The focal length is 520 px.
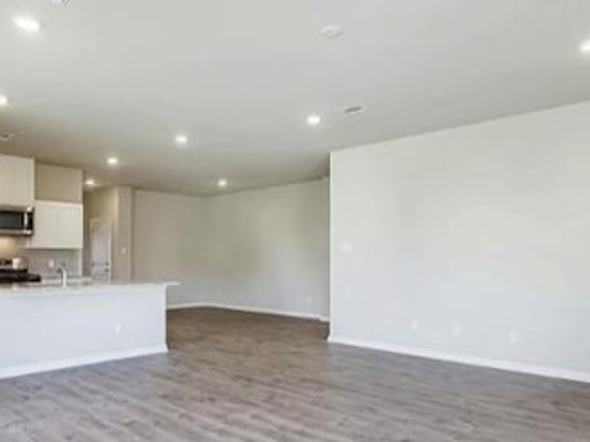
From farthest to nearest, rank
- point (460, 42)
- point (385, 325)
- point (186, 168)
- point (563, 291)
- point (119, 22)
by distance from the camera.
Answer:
point (186, 168) > point (385, 325) > point (563, 291) > point (460, 42) > point (119, 22)

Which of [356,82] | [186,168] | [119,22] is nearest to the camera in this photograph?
[119,22]

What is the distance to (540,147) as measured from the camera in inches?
231

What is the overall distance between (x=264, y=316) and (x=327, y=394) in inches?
222

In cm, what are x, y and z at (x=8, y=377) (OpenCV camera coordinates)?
(-292, 160, 494)

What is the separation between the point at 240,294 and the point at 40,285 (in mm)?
5948

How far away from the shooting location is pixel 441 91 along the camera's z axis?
5.01 m

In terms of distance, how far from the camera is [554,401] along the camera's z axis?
15.7 feet

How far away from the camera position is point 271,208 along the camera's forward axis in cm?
1100

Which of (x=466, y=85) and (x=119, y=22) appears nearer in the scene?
(x=119, y=22)

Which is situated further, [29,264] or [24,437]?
[29,264]

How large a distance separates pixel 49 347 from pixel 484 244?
16.3ft

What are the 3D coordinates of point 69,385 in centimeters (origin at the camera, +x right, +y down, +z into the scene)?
(-219, 159, 479)

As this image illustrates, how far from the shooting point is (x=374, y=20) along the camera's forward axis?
3456 mm

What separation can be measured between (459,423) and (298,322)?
5.67 m

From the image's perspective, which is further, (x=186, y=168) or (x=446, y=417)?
(x=186, y=168)

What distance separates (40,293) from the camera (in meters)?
5.30

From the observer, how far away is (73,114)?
5.38 metres

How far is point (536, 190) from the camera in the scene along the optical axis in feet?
19.4

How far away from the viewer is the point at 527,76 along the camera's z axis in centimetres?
472

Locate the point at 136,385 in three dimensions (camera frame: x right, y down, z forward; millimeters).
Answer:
(-1548, 1593, 4864)

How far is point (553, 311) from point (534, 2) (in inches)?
137

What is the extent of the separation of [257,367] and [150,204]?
6576 millimetres
